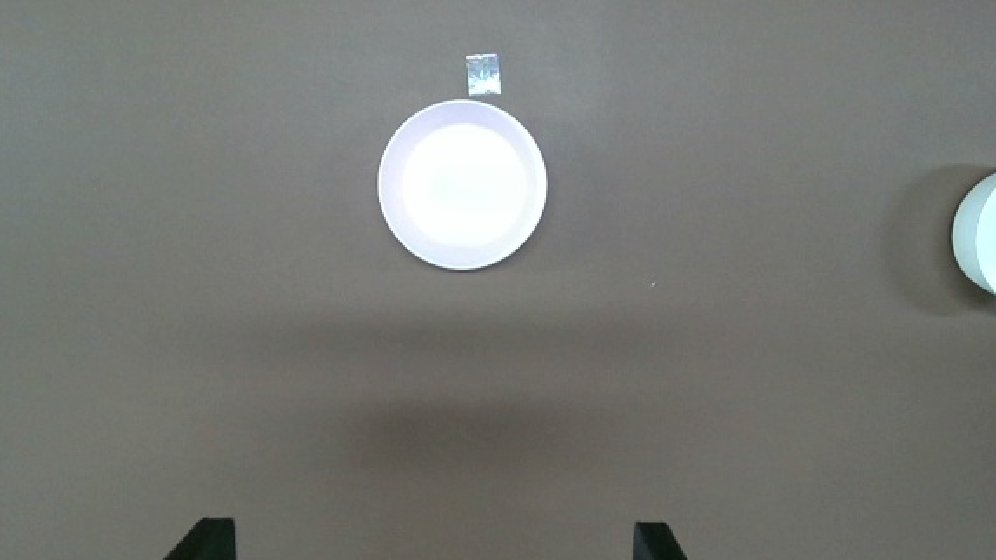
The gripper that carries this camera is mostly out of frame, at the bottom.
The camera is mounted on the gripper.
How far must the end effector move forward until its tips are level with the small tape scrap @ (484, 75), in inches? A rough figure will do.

About 14 in along the axis.

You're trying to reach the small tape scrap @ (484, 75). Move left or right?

Right, that's it.

